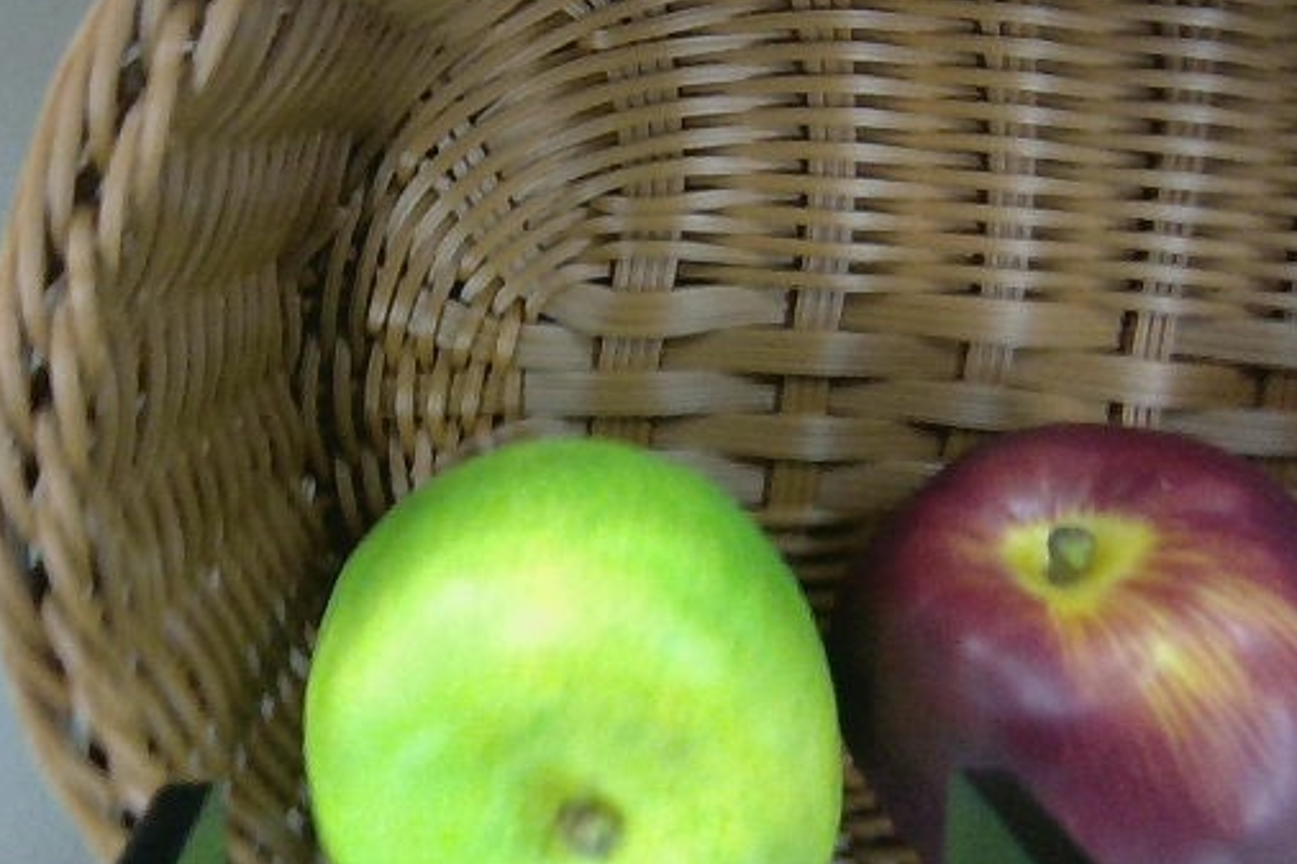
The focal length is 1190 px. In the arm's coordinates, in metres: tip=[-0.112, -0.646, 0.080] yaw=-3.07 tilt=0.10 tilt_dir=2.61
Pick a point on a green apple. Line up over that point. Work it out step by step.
Green apple: at (572, 744)
Spot straight below the gripper: (577, 802)
Error right in the image ≈ 0.000 m
Error up in the image ≈ 0.008 m
Image right, in the arm's axes = (cos(yaw), sin(yaw)) = (cos(-3.07), sin(-3.07)) = (-0.997, -0.072)
Image up, in the arm's axes = (-sin(yaw), cos(yaw)) = (0.072, -0.997)
Move = error right · image right + error up · image up = 0.000 · (-0.997, -0.072) + 0.008 · (0.072, -0.997) = (0.001, -0.008) m
Target = tip + move = (-0.112, -0.646) + (0.001, -0.008) = (-0.111, -0.654) m
Distance to move = √(0.001² + (-0.008)²) = 0.008 m
Lined up to begin with (within 0.02 m)? 0.008 < 0.02, so yes
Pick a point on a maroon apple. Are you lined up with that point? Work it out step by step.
Maroon apple: at (1075, 616)
Spot straight below the gripper: (577, 802)
Error right in the image ≈ 0.075 m
Error up in the image ≈ 0.019 m
Image right, in the arm's axes = (cos(yaw), sin(yaw)) = (cos(-3.07), sin(-3.07)) = (-0.997, -0.072)
Image up, in the arm's axes = (-sin(yaw), cos(yaw)) = (0.072, -0.997)
Move = error right · image right + error up · image up = 0.075 · (-0.997, -0.072) + 0.019 · (0.072, -0.997) = (-0.073, -0.024) m
Target = tip + move = (-0.112, -0.646) + (-0.073, -0.024) = (-0.185, -0.670) m
Distance to move = √((-0.073)² + (-0.024)²) = 0.077 m
Lined up (within 0.02 m)? 0.077 ≥ 0.02, so no
